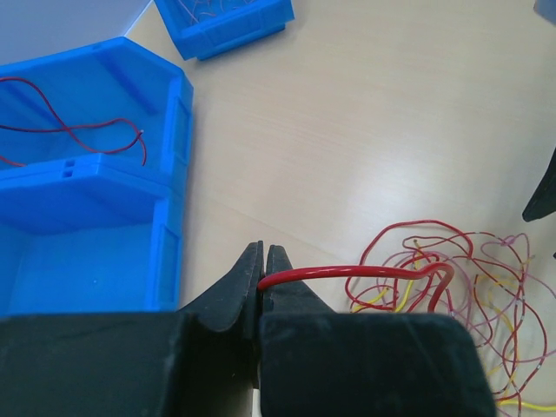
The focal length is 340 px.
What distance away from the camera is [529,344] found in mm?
265

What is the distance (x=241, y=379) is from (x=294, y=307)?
0.069 ft

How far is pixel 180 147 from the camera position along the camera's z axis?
36.7 centimetres

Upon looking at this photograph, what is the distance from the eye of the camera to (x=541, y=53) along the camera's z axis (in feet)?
1.162

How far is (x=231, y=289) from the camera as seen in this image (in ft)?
0.303

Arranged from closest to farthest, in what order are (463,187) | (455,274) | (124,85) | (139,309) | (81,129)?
(455,274)
(463,187)
(139,309)
(124,85)
(81,129)

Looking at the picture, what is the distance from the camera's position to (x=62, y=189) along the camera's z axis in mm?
306

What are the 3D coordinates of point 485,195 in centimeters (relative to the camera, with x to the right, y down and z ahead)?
(19.1, -1.7, 31.5)

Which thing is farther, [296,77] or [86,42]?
[86,42]

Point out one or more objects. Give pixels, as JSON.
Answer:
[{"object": "red cable", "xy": [347, 274]}]

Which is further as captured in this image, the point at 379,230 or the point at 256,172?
the point at 256,172

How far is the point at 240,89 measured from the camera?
1.413 ft

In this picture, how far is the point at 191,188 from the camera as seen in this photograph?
15.42 inches

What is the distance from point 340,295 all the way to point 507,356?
0.453ft

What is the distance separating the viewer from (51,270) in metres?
0.388

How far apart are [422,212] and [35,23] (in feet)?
1.704

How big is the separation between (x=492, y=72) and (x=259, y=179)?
27.4 cm

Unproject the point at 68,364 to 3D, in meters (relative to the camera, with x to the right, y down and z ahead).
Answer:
(-0.020, 0.014, 0.031)
